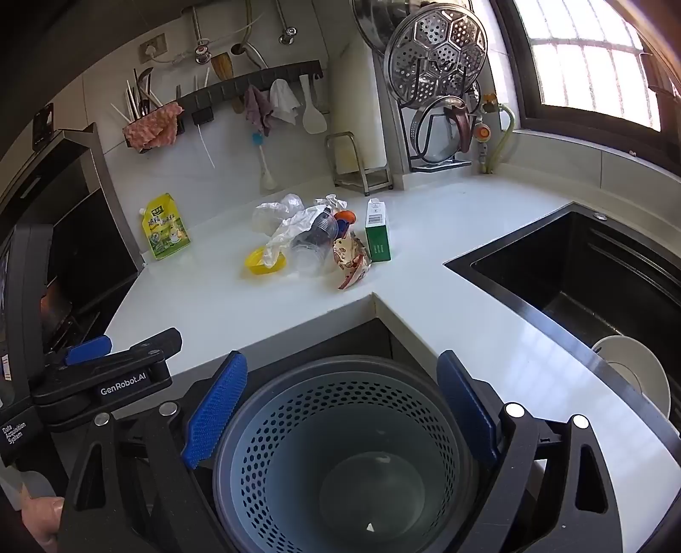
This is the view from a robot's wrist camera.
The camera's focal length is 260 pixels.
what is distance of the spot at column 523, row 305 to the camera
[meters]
0.213 m
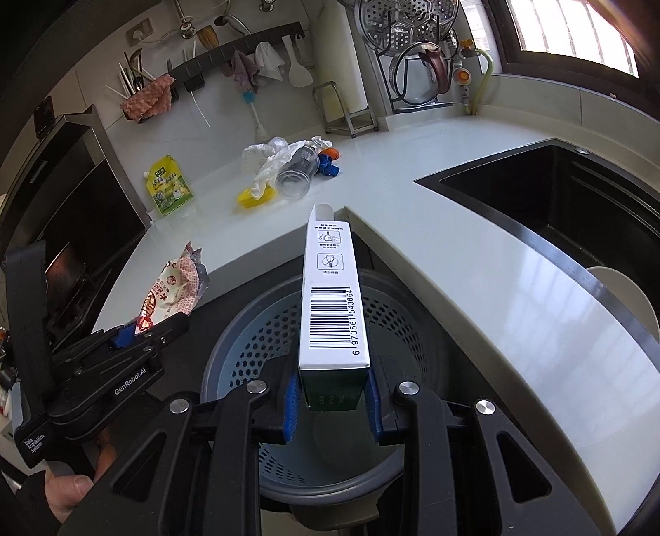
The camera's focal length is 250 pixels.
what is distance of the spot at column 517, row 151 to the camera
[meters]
0.302 m
